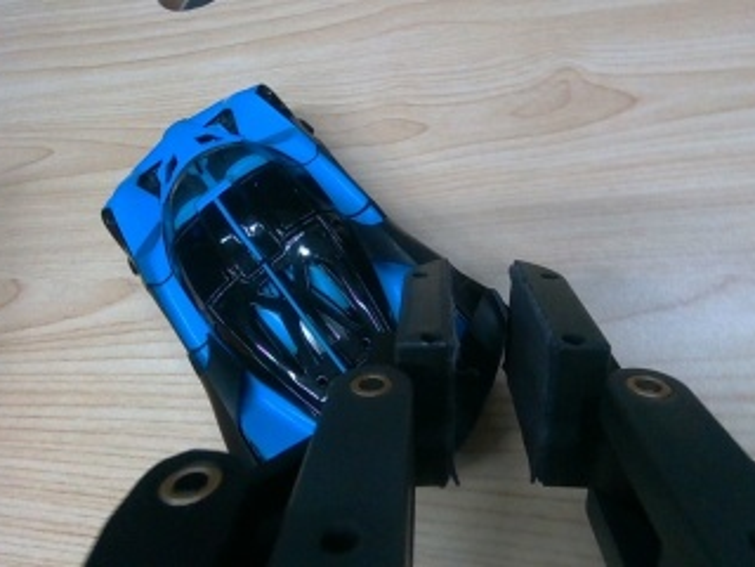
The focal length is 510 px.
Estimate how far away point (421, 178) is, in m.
0.165
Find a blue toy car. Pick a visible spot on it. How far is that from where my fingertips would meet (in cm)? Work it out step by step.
Where the fingertips would meet: at (469, 313), depth ~ 11.2 cm
Blue toy car: at (272, 258), depth ~ 10.8 cm
Ahead = object depth - fingertip depth = 10.8 - 11.2 = -0.4 cm
Right of the fingertips ~ -4.2 cm
Down from the fingertips ~ -1.2 cm
Distance = sqrt(ahead**2 + right**2 + down**2) = sqrt((-0.4)**2 + (-4.2)**2 + (-1.2)**2) = 4.4 cm
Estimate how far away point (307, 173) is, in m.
0.131
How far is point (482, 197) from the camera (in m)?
0.157
